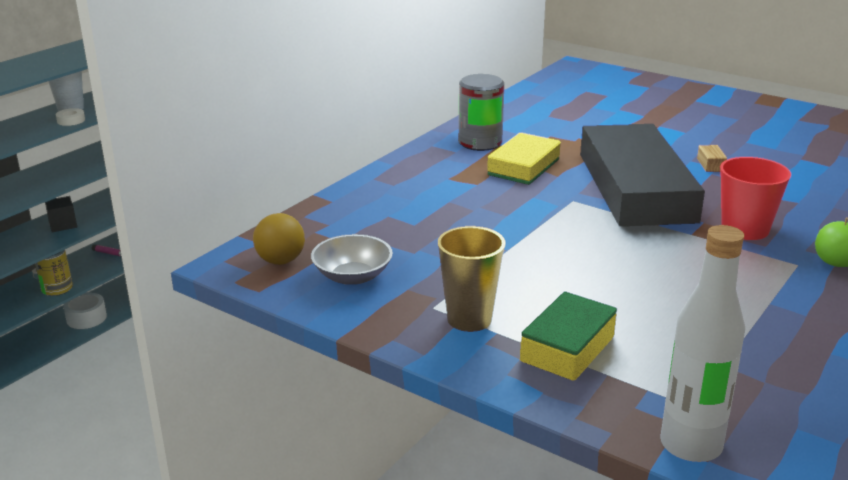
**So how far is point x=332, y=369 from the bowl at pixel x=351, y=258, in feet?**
~1.7 feet.

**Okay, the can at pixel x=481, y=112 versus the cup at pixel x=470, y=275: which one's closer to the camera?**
The cup.

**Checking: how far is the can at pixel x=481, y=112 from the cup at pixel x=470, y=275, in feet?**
~1.8 feet.

